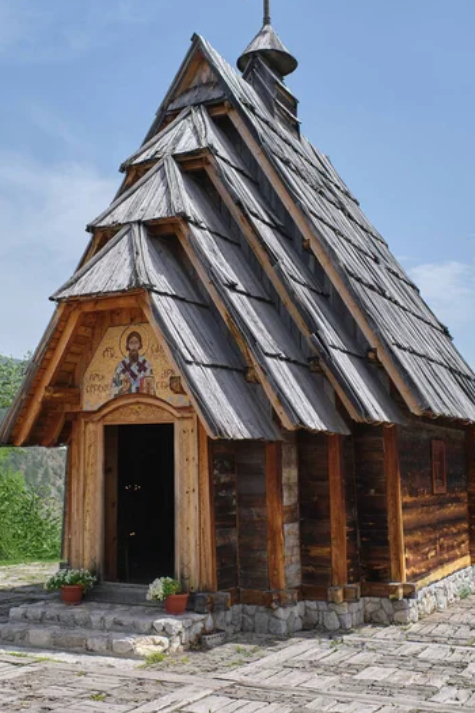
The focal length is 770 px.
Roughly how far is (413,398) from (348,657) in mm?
3478

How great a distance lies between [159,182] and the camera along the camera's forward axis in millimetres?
11136

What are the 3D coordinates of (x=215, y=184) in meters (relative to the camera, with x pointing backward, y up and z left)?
(-11.53, 2.60, 0.34)

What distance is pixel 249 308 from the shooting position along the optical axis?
1015 centimetres

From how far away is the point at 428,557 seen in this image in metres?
12.0

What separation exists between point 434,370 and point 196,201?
4.72 meters

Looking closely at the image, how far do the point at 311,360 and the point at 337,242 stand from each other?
2.82 meters

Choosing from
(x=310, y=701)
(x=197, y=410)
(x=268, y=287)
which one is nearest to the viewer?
(x=310, y=701)

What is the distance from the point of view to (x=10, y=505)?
28521 millimetres

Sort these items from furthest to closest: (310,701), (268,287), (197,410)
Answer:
(268,287), (197,410), (310,701)

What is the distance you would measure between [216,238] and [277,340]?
1.81m

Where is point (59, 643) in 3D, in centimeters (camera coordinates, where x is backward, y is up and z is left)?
(-886, -328, 204)

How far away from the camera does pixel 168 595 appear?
359 inches

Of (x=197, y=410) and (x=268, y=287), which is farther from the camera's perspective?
(x=268, y=287)

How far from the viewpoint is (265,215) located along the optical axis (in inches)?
466

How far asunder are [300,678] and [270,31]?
1467 cm

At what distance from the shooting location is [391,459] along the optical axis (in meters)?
10.7

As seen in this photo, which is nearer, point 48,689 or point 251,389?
point 48,689

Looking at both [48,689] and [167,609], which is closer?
[48,689]

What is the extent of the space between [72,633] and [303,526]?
3315 mm

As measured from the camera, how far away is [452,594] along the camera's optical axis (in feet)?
42.0

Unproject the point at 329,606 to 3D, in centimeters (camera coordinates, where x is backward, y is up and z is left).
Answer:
(-1011, -328, -120)

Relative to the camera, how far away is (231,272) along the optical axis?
34.4 feet
